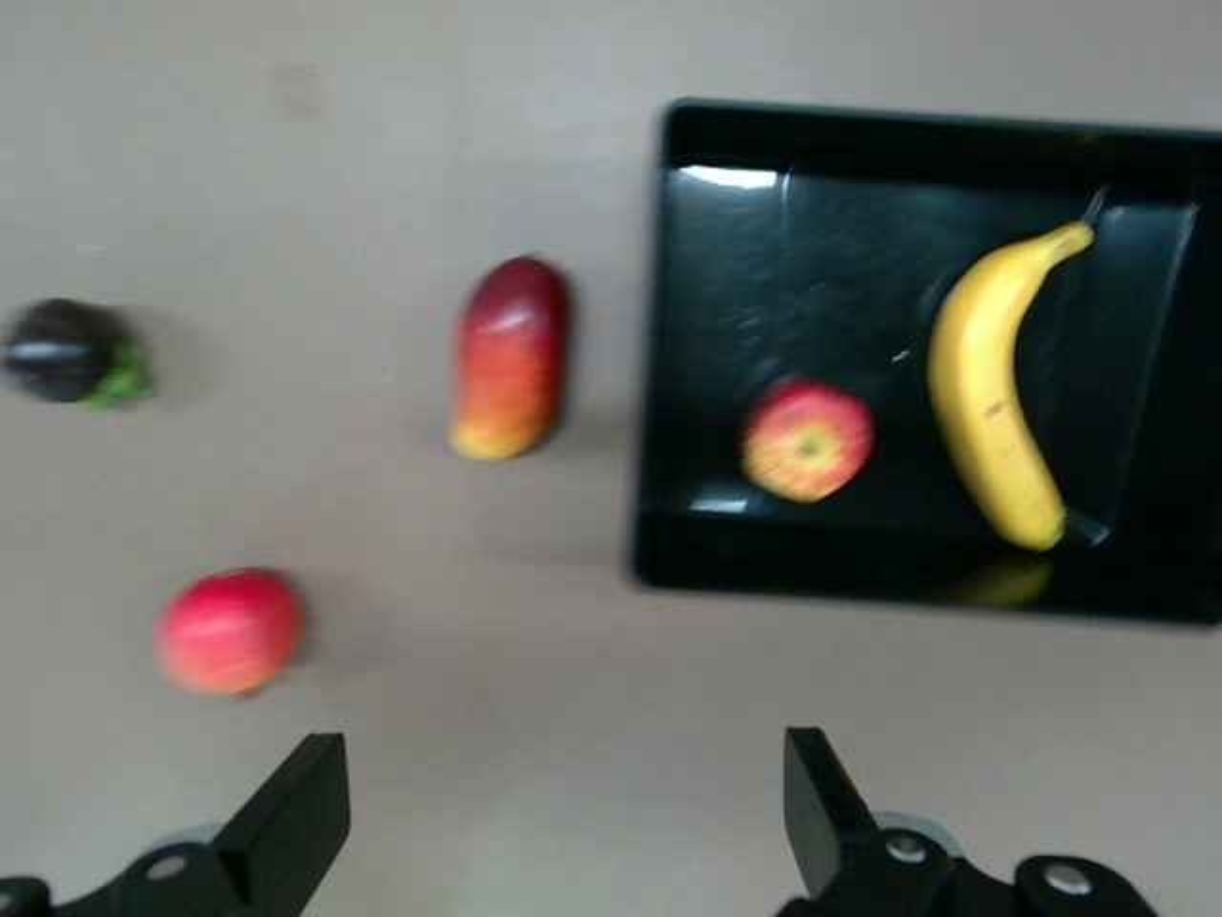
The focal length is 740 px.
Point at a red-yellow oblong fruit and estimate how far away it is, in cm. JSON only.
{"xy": [512, 358], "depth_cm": 40.9}
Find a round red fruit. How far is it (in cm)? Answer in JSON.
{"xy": [231, 631], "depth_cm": 45.9}
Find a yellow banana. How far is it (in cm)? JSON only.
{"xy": [993, 381], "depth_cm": 41.7}
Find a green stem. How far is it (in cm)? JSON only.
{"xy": [125, 375], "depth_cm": 45.7}
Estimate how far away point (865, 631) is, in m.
0.505
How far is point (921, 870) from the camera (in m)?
0.099
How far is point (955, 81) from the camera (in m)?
0.411
